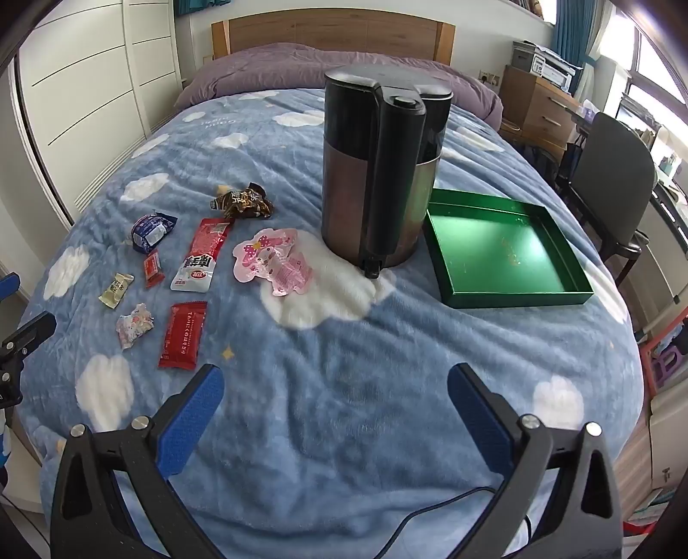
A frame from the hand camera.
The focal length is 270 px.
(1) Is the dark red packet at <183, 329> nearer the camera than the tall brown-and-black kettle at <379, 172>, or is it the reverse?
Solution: the tall brown-and-black kettle
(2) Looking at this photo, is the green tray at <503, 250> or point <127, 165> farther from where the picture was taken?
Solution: point <127, 165>
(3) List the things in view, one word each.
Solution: Bed, kettle, tray, packets, pillow, chair, printer, drawers, curtain, gripper, cable
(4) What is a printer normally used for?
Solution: It is used to put text and images onto paper.
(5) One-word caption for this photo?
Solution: Bedroom
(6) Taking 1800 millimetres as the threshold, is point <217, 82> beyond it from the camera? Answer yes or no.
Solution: no
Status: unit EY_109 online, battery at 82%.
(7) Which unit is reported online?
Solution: Unit EY_109
